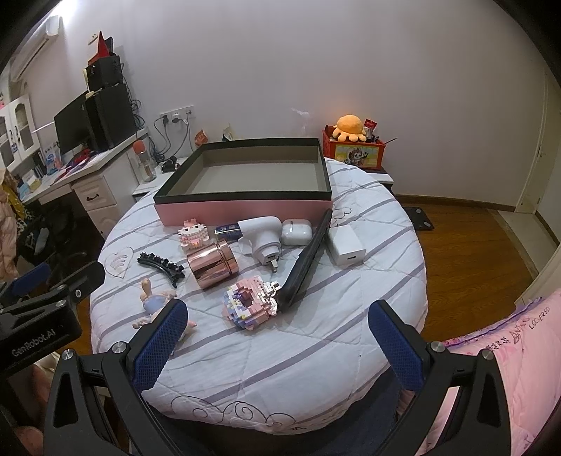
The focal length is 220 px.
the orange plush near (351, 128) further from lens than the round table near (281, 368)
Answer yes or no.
Yes.
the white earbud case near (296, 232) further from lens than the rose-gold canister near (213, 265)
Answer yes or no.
Yes.
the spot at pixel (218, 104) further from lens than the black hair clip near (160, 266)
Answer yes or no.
Yes.
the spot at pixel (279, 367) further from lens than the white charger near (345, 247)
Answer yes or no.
No.
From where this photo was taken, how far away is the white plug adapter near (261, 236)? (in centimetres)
Its depth is about 26.1 centimetres.
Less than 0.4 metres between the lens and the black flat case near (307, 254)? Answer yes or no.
Yes.
